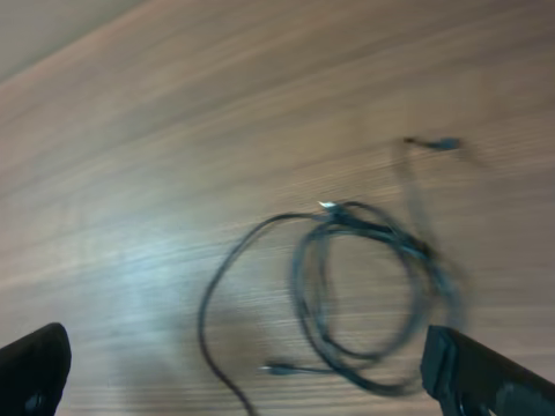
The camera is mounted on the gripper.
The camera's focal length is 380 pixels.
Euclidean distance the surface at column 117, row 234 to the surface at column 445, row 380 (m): 0.394
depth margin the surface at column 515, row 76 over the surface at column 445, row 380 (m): 0.219
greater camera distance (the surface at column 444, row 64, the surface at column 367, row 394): surface at column 444, row 64
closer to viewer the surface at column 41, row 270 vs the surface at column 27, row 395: surface at column 27, row 395
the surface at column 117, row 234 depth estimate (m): 0.416
